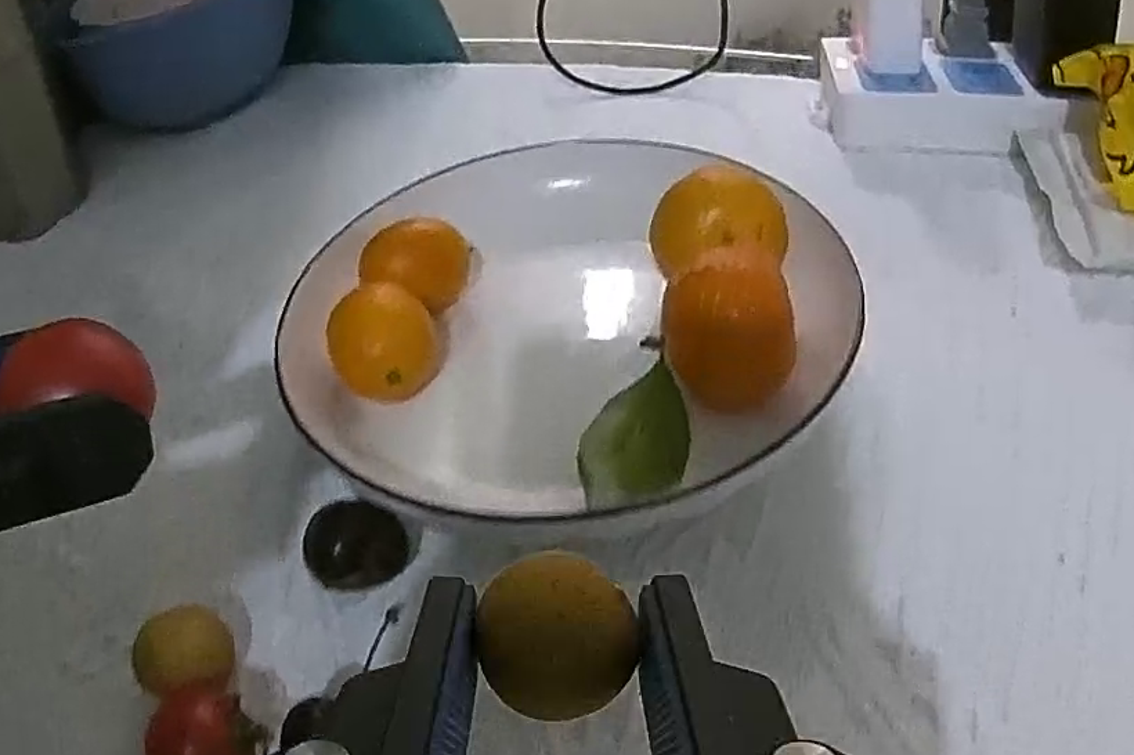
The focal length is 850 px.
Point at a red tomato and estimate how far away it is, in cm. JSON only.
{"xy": [76, 367], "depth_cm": 13.5}
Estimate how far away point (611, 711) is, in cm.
18.9
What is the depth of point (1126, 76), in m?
0.260
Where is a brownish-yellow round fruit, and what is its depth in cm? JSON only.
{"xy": [560, 636], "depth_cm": 10.9}
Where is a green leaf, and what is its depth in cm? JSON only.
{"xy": [636, 429], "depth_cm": 22.8}
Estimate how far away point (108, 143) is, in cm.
45.4
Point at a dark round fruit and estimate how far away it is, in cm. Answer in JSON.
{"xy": [356, 546], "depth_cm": 21.1}
